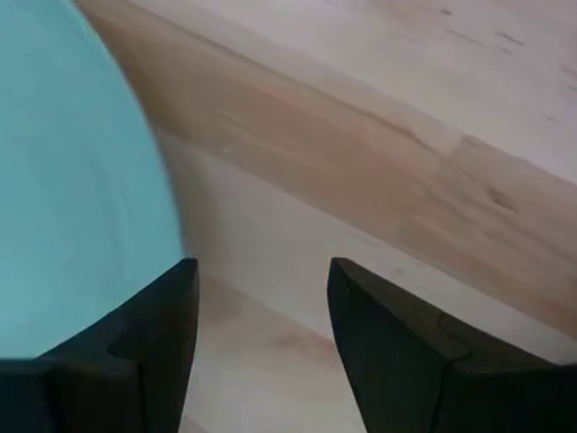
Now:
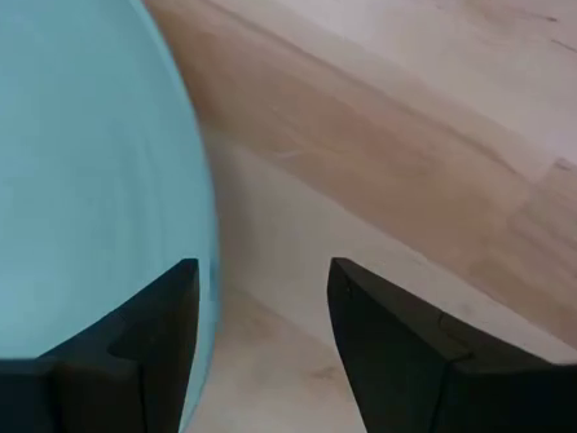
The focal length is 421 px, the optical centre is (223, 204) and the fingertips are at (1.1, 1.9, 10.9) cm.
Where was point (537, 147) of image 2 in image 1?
[448, 127]
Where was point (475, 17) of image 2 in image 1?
[383, 13]
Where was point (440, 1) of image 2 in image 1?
[351, 1]
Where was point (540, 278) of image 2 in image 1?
[459, 239]
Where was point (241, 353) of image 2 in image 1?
[212, 330]
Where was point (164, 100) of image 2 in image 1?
[116, 107]
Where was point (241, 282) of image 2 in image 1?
[208, 269]
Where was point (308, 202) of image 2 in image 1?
[258, 191]
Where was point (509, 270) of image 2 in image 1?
[432, 235]
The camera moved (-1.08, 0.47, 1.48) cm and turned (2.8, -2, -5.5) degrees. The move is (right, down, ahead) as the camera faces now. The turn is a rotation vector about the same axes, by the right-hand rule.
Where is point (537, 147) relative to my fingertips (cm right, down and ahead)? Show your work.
Same point in image 1: (448, 127)
Lens distortion: small
Without the rotation = (448, 127) rotated by (-2.8, 2, 5.5) degrees = (471, 170)
Disparity in x = 471 - 537 = -66 px
Pixels from centre = 471 - 223 = 248 px
Depth = (focal length × move right - pixels from centre × move ahead) / disparity = (421 × (-1.08) - 248 × 1.48) / (-66) = (-454.68 - 367.04) / (-66) = -821.72 / (-66) = 12.5 cm
Right of the camera ≈ 9.5 cm
Down from the camera ≈ -1.7 cm
From the fingertips = (right, down, depth) - fingertips = (9.5, -1.7, 12.5) - (1.1, 1.9, 10.9) = (8.4, -3.6, 1.6) cm
If I closed now, would that point be between the fingertips? no
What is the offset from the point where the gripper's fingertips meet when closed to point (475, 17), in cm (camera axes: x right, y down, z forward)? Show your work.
Same point in image 1: (383, 13)
Lens distortion: small
Without the rotation = (383, 13) rotated by (-2.8, 2, 5.5) degrees = (413, 51)
Disparity in x = 413 - 475 = -62 px
Pixels from centre = 413 - 223 = 190 px
Depth = (focal length × move right - pixels from centre × move ahead) / disparity = (421 × (-1.08) - 190 × 1.48) / (-62) = (-454.68 - 281.2) / (-62) = -735.88 / (-62) = 11.9 cm
Right of the camera = (x - centre x) × depth / focal length = (475 - 223) × 11.9 / 421 = 7.1 cm
Down from the camera = (y - centre y) × depth / focal length = (17 - 204) × 11.9 / 421 = -5.3 cm
From the fingertips = (right, down, depth) - fingertips = (7.1, -5.3, 11.9) - (1.1, 1.9, 10.9) = (6.0, -7.2, 1.0) cm
If I closed now, would that point be between the fingertips? no
